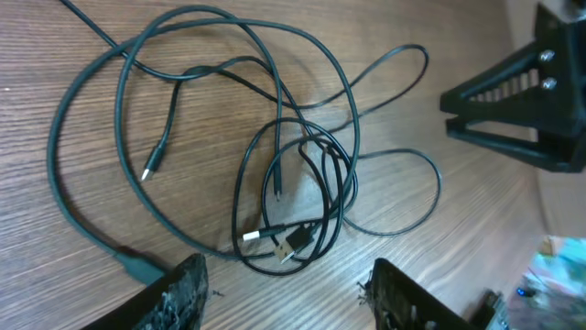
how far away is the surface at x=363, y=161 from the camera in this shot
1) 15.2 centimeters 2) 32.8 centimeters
2)
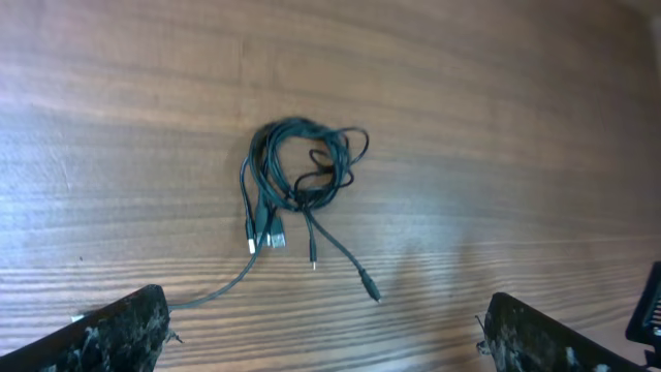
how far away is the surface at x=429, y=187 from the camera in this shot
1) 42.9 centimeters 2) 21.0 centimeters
1)
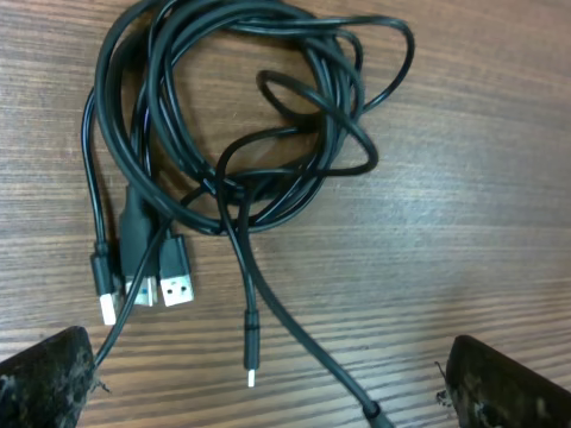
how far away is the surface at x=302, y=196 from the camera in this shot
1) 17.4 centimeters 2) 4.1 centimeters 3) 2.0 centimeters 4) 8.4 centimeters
1)
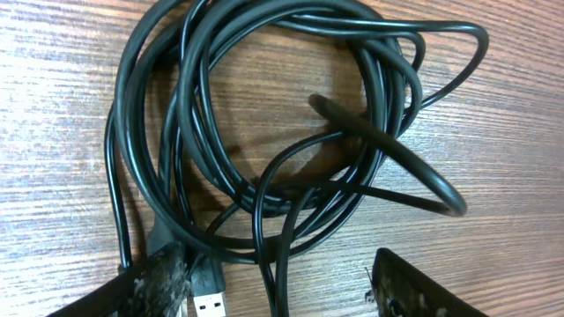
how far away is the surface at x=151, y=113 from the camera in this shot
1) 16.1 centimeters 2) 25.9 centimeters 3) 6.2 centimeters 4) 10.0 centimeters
4)
